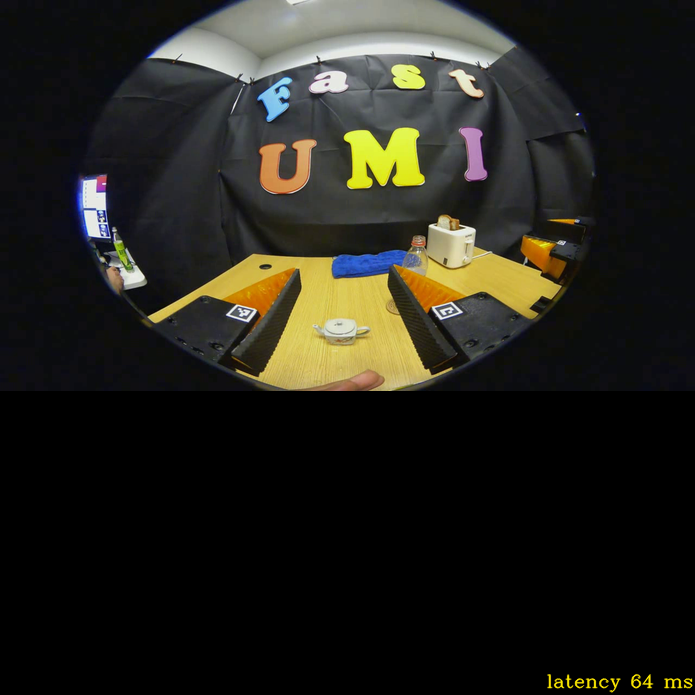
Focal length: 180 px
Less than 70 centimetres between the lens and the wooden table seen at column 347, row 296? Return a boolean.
true
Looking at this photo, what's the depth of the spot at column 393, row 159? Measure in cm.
around 71.0 centimetres
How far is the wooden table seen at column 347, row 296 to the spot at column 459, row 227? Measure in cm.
around 47.6 centimetres
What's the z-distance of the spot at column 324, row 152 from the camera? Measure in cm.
around 77.2 centimetres
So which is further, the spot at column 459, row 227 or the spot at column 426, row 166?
the spot at column 426, row 166
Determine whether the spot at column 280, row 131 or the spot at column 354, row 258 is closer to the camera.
the spot at column 354, row 258
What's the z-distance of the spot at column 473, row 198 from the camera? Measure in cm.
around 65.2 centimetres
